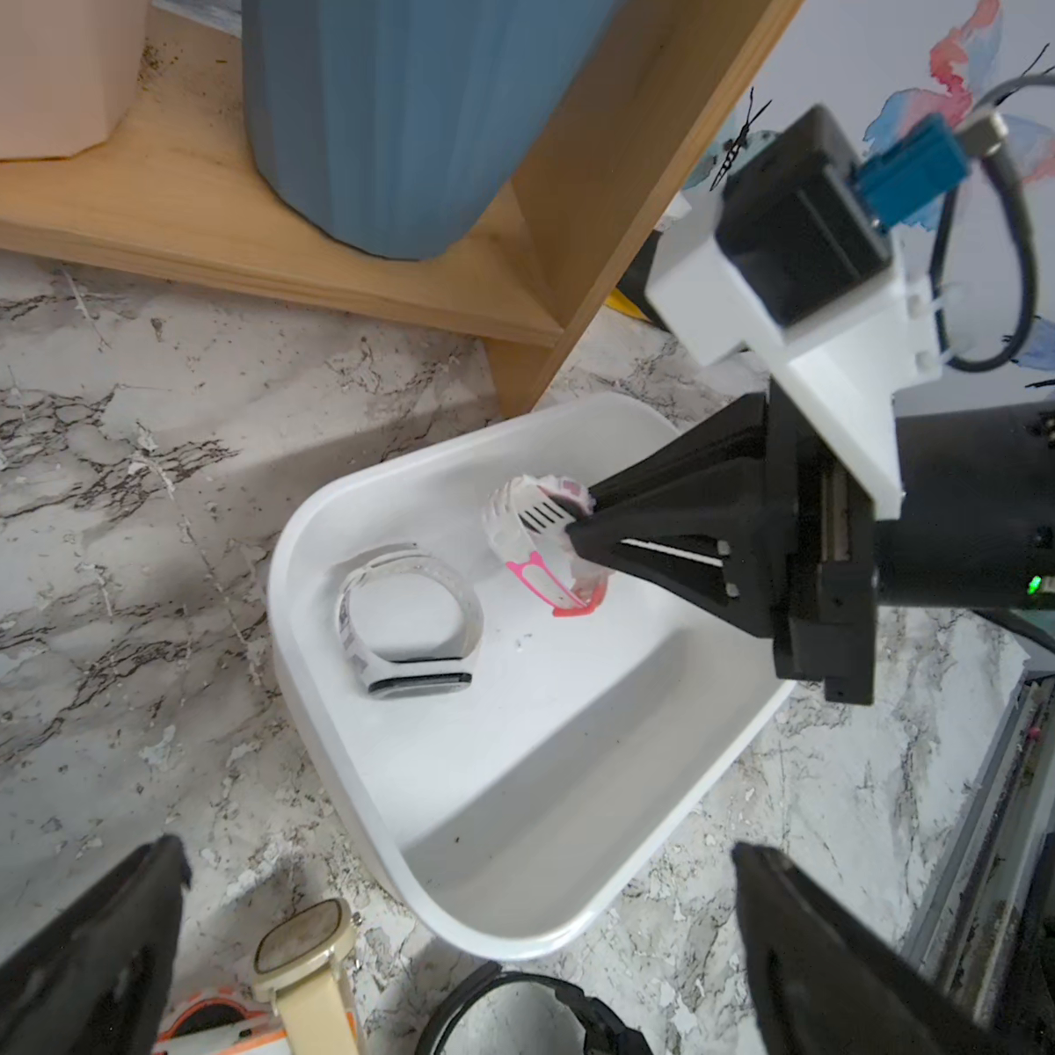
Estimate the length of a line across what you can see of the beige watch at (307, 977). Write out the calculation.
True span ≈ 2.8 cm
Opposite edges: (254, 979), (348, 976)
Apparent span = sqrt((348 - 254)^2 + (979 - 976)^2) = 94 px
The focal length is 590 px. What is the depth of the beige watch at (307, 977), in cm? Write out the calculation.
Distance = focal length * true span / apparent span = 590 * 2.8 / 94 = 17.6 cm
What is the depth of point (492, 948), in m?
0.172
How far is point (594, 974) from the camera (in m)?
0.246
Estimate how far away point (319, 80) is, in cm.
19.6
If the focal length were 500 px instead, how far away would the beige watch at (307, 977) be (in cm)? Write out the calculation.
Distance = focal length * true span / apparent span = 500 * 2.8 / 94 = 14.9 cm
